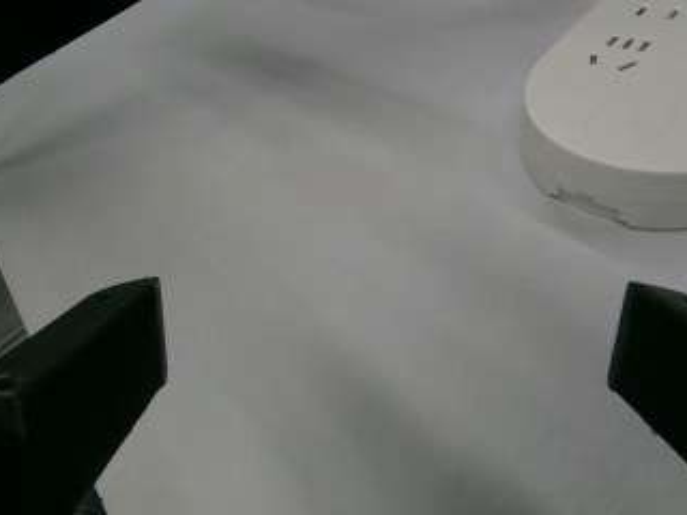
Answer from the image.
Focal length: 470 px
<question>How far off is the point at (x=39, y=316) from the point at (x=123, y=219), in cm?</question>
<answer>6.8</answer>
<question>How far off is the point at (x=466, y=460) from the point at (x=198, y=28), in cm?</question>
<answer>40.6</answer>
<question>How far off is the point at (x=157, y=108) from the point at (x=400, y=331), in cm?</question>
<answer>26.4</answer>
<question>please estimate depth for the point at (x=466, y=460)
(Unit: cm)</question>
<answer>14.6</answer>
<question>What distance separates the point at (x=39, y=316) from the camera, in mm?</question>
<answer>239</answer>
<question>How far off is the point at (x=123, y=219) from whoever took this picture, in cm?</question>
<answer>26.9</answer>
